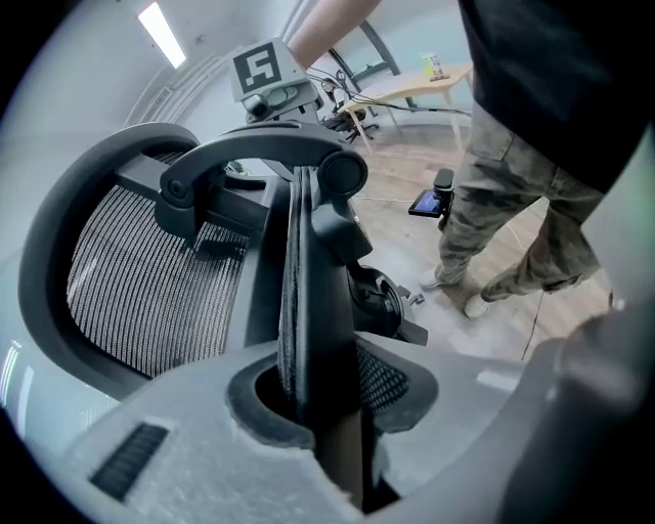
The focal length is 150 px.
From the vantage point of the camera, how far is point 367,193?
1609 millimetres

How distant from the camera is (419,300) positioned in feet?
2.886

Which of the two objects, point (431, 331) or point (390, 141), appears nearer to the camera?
point (431, 331)

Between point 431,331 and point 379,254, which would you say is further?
point 379,254

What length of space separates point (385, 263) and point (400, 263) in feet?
0.394

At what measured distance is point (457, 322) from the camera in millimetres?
695

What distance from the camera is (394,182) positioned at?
1.429m

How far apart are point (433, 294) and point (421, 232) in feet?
1.555

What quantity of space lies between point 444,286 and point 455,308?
15.6 cm

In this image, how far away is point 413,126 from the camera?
1.616 metres

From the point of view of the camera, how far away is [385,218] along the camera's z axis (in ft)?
4.341

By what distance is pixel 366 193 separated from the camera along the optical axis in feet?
5.299

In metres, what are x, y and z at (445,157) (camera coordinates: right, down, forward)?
(1.175, -1.034, 1.146)

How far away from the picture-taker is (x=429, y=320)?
806 millimetres

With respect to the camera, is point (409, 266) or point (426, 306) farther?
point (409, 266)

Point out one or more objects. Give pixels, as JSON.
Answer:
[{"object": "strip light", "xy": [157, 27]}]

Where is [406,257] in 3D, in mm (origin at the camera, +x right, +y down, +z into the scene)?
(579, -23, 1061)

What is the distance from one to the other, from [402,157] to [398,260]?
4.365 feet
